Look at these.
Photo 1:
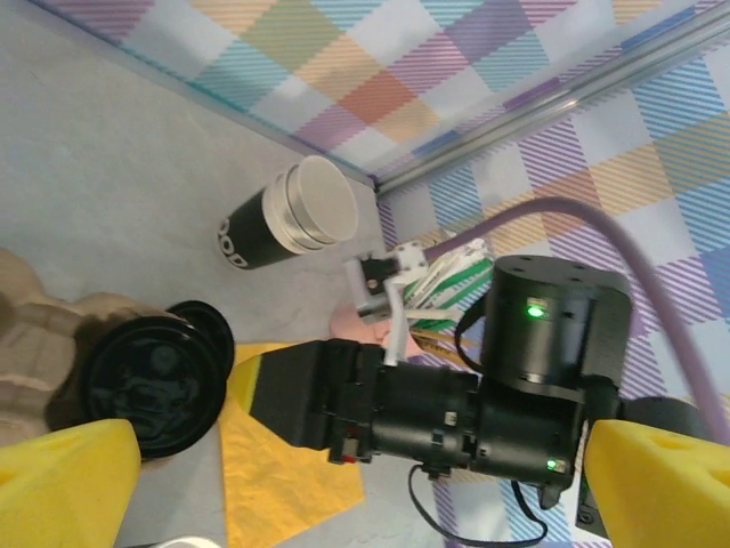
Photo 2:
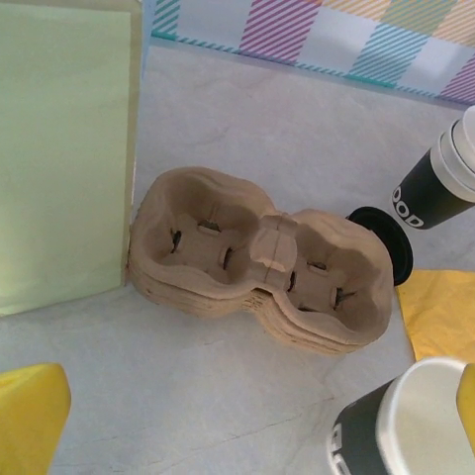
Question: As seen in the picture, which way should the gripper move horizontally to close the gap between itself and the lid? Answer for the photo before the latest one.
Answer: left

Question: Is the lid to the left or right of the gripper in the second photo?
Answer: right

